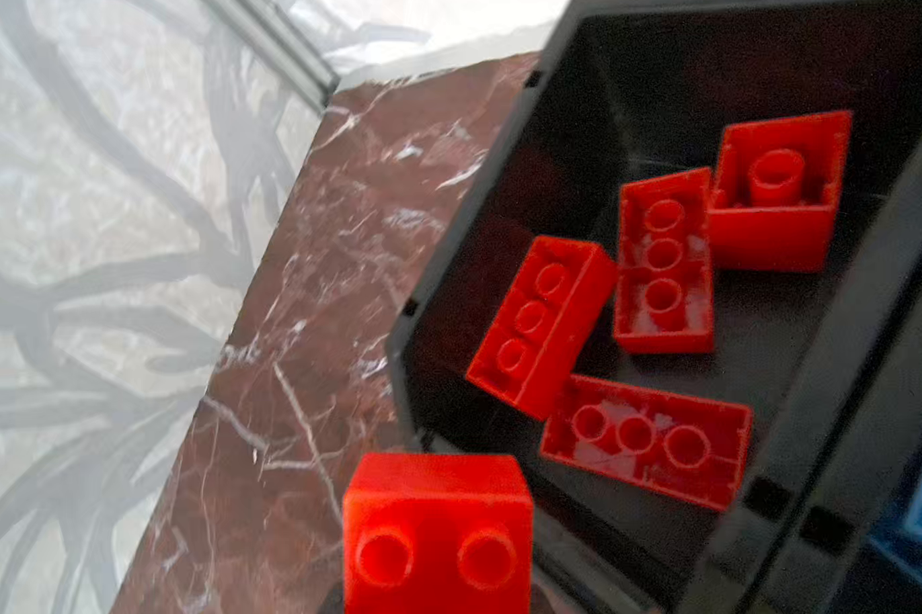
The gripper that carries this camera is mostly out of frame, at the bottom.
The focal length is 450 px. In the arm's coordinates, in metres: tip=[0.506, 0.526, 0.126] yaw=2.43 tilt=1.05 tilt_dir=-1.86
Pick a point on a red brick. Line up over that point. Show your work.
Red brick: at (434, 567)
Spot straight below the gripper: (563, 594)
Error right in the picture ≈ 0.015 m, ignoring height (the point only appears left of the landing spot because of the viewpoint)
Error up in the picture ≈ 0.006 m
Picture right, in the arm's axes = (cos(yaw), sin(yaw)) = (cos(2.43), sin(2.43)) = (-0.757, 0.653)
Picture up, in the arm's axes = (-sin(yaw), cos(yaw)) = (-0.653, -0.757)
Move = error right × picture right + error up × picture up = 0.015 × (-0.757, 0.653) + 0.006 × (-0.653, -0.757) = (-0.015, 0.005) m
Goal = tip + move = (0.506, 0.526) + (-0.015, 0.005) = (0.491, 0.531) m
Distance to move = √((-0.015)² + 0.005²) = 0.016 m
Lined up before moving (within 0.02 m)? 0.016 < 0.02, so yes
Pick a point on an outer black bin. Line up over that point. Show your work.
Outer black bin: at (744, 50)
Spot straight below the gripper: (563, 594)
Error right in the picture ≈ 0.088 m
Error up in the picture ≈ 0.142 m
Picture right, in the arm's axes = (cos(yaw), sin(yaw)) = (cos(2.43), sin(2.43)) = (-0.757, 0.653)
Picture up, in the arm's axes = (-sin(yaw), cos(yaw)) = (-0.653, -0.757)
Move = error right × picture right + error up × picture up = 0.088 × (-0.757, 0.653) + 0.142 × (-0.653, -0.757) = (-0.159, -0.050) m
Goal = tip + move = (0.506, 0.526) + (-0.159, -0.050) = (0.347, 0.476) m
Distance to move = √((-0.159)² + (-0.050)²) = 0.167 m
Lined up before moving (within 0.02 m)? 0.167 ≥ 0.02, so no
